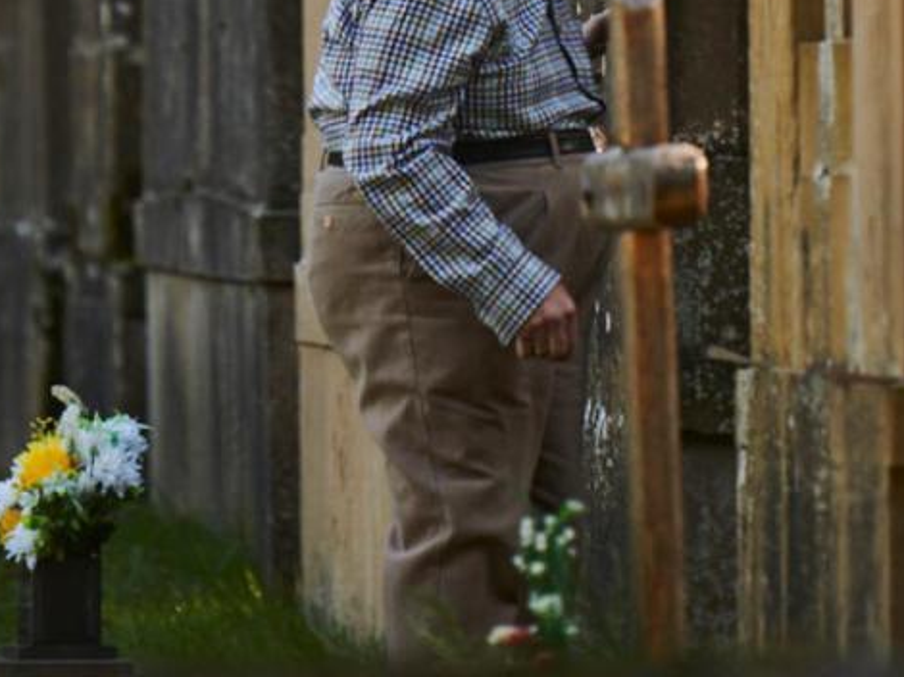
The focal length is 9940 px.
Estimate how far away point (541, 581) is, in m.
13.906
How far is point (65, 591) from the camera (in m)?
16.891
